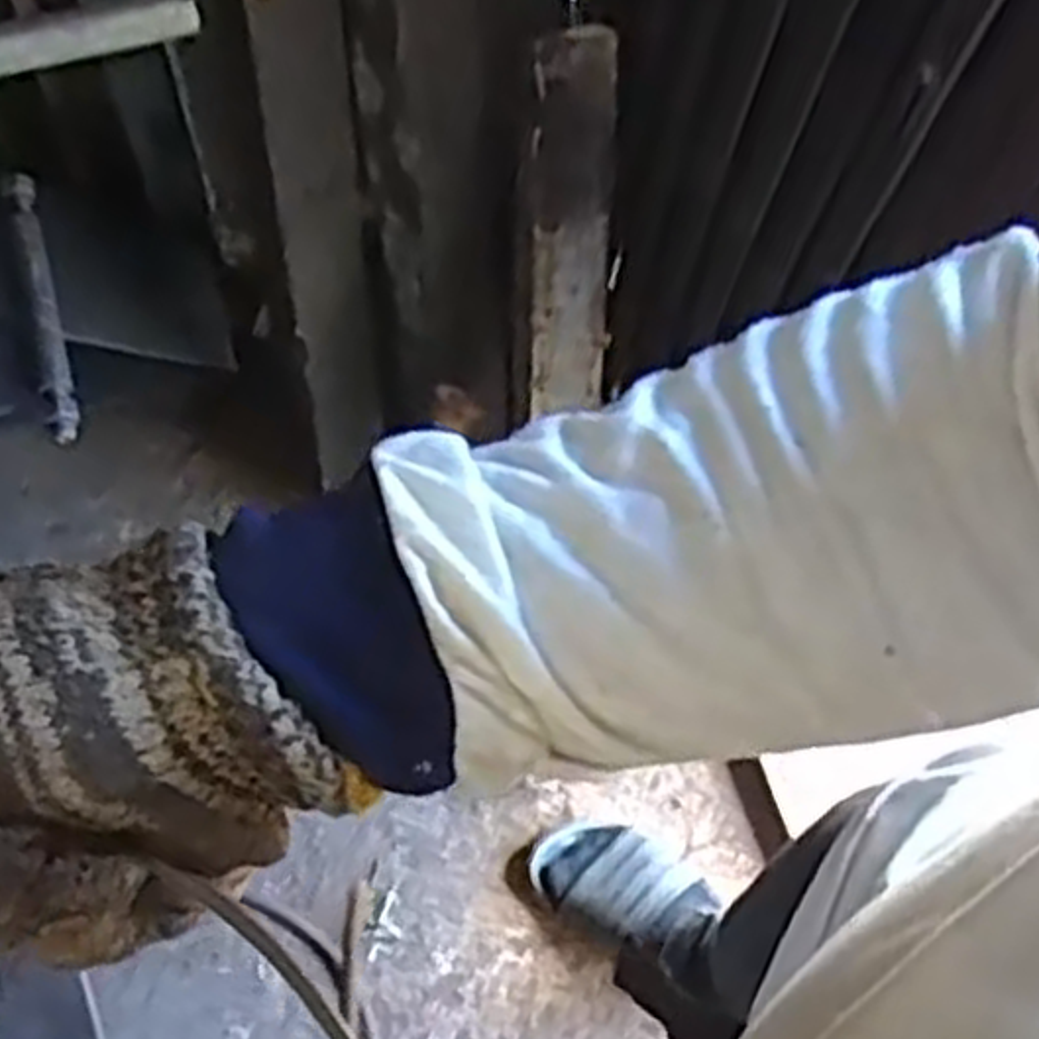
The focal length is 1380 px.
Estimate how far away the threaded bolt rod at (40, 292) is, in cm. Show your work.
Opposite edges: (15, 174), (67, 445)
Physical size ≈ 19.7 cm
Apparent size = √((67 - 15)² + (445 - 174)²) = 276 px
Depth = focal length · physical size / apparent size = 1380 · 19.7 / 276 = 98.5 cm
